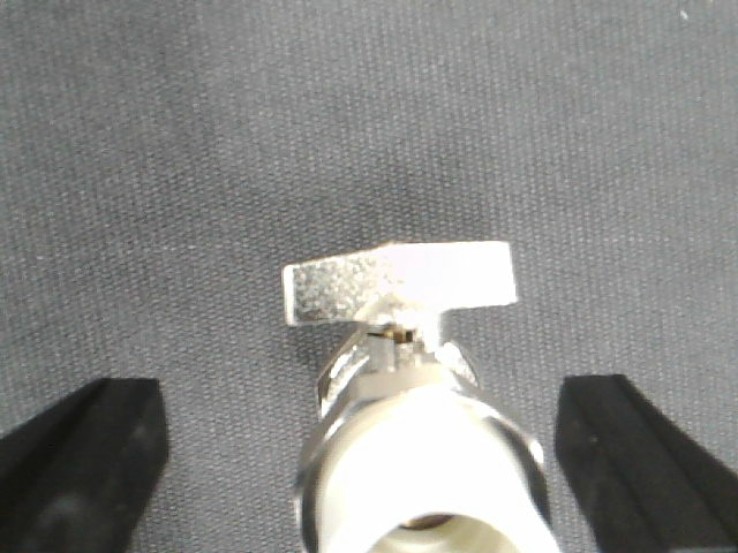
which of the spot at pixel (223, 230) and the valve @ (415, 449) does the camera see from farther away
spot at pixel (223, 230)
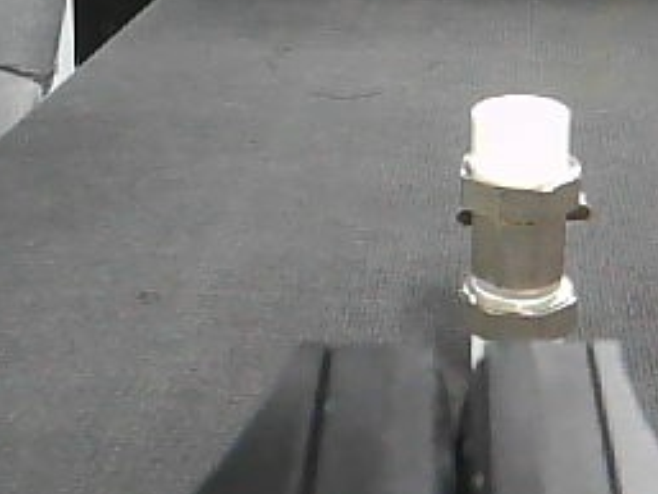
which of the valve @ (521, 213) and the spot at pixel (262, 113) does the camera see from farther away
spot at pixel (262, 113)
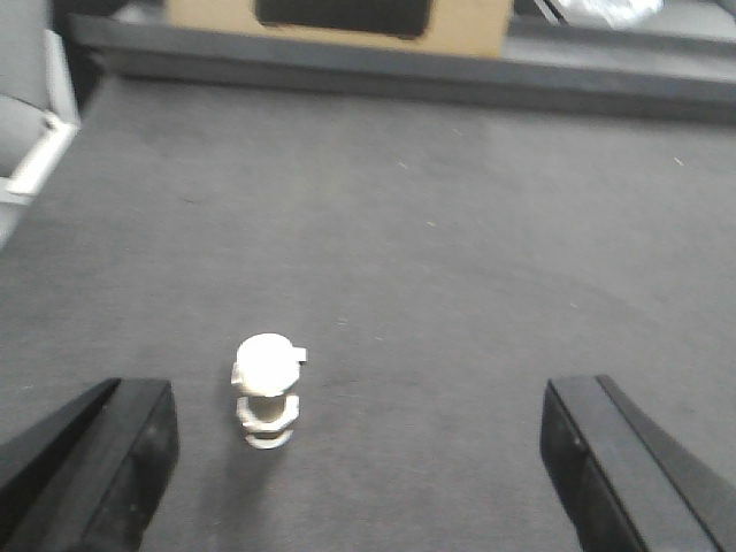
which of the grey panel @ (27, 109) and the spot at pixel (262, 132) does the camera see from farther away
grey panel @ (27, 109)
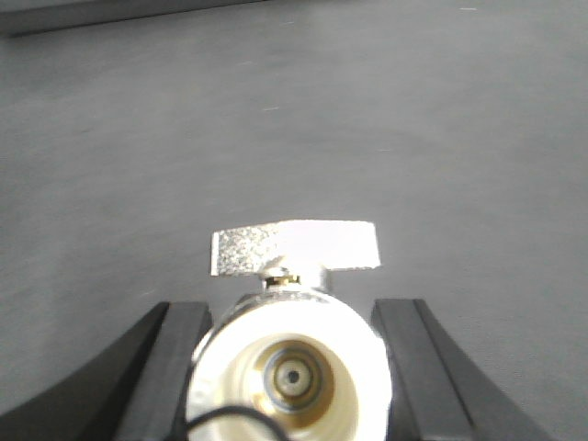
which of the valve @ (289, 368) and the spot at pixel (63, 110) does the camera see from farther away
spot at pixel (63, 110)
